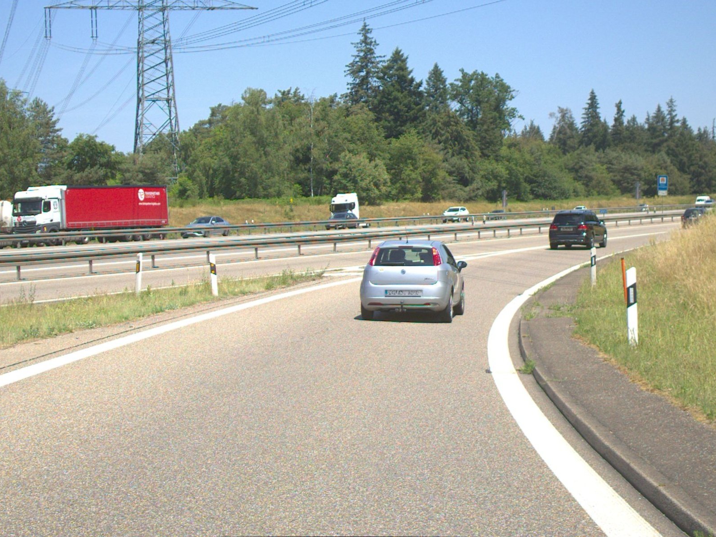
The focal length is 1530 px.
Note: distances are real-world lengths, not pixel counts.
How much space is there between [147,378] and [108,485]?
24.2 ft

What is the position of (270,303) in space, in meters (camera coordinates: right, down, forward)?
(-1.89, 0.74, 33.12)

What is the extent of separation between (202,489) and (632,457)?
3219 mm

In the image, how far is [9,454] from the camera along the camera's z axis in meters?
10.9

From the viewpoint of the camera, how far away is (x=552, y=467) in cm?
1118

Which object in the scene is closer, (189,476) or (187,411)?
(189,476)

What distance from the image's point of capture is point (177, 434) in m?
12.3

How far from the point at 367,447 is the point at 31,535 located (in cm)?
433

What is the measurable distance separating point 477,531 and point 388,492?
129cm

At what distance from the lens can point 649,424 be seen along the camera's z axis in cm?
1288

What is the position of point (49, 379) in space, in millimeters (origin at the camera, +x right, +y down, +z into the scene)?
(-3373, 1200, 16673)

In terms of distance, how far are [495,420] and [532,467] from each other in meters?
2.94

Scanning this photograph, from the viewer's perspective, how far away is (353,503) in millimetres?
9406

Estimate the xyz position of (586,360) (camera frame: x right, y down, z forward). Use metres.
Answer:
(2.88, 1.14, 19.38)

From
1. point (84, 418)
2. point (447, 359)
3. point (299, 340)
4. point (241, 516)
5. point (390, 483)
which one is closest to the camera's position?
point (241, 516)

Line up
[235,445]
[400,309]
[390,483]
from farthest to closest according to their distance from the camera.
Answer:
[400,309] → [235,445] → [390,483]

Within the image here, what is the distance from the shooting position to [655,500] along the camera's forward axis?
9616 millimetres

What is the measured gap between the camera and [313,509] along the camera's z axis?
9.07 meters

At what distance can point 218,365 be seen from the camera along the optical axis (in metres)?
18.7

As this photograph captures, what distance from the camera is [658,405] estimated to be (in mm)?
14178

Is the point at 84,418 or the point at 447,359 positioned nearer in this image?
the point at 84,418

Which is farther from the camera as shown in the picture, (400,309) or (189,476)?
(400,309)

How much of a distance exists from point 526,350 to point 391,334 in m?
2.82
